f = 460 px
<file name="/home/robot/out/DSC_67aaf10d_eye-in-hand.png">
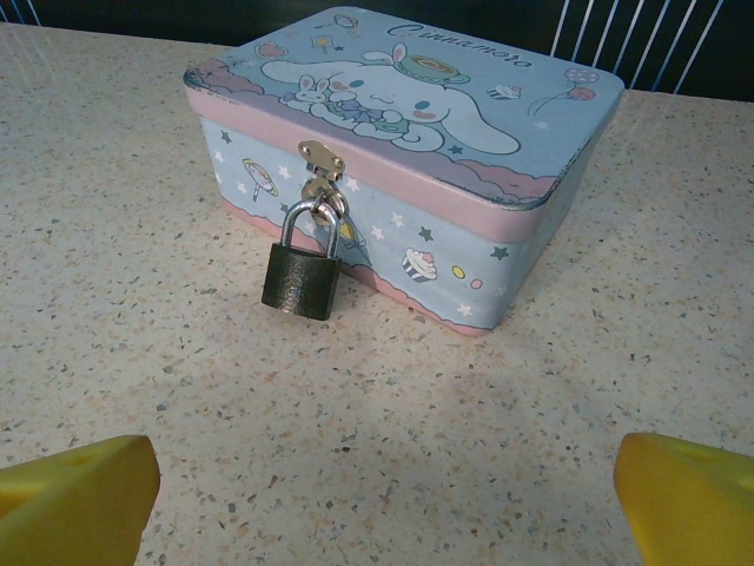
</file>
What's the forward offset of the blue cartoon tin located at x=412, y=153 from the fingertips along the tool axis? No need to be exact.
4 in.
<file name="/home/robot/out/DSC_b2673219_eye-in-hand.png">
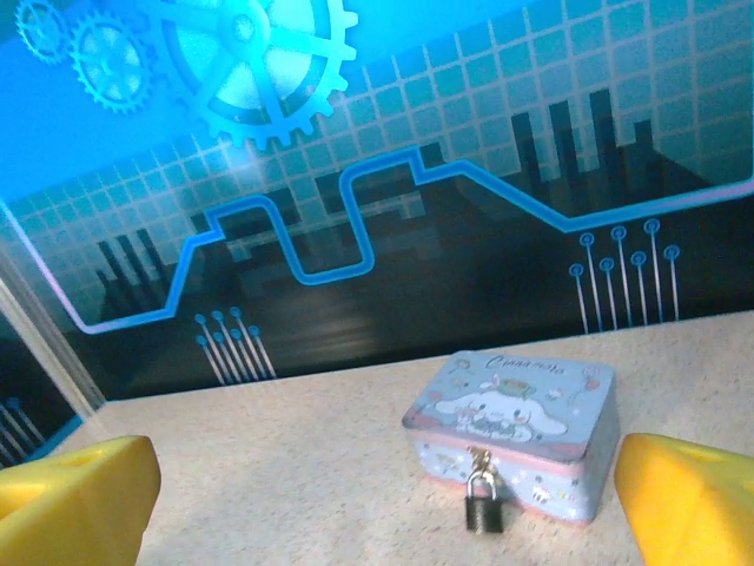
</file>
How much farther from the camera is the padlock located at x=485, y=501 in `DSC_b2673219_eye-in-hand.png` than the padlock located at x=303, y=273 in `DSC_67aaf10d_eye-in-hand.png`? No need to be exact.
8 in.
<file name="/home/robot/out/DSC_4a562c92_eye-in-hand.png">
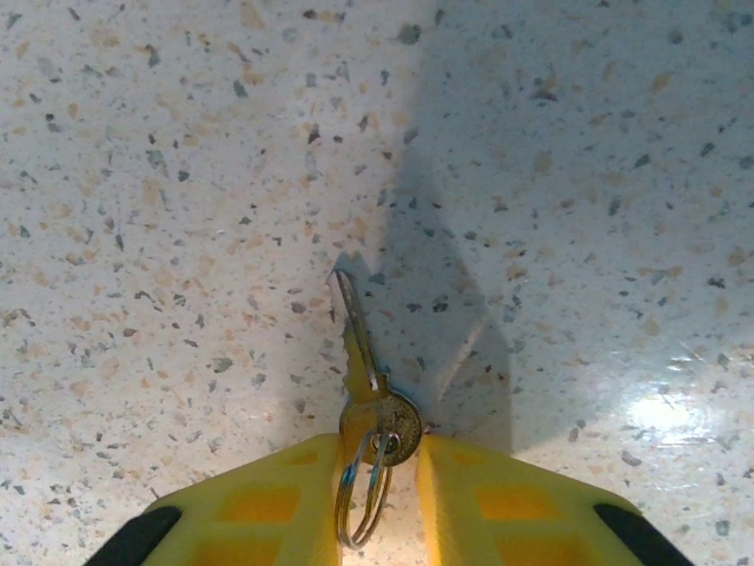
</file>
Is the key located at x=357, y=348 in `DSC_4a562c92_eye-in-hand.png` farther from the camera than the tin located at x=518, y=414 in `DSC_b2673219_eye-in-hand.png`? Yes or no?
No.
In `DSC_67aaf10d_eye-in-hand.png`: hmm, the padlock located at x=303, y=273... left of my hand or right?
Left.
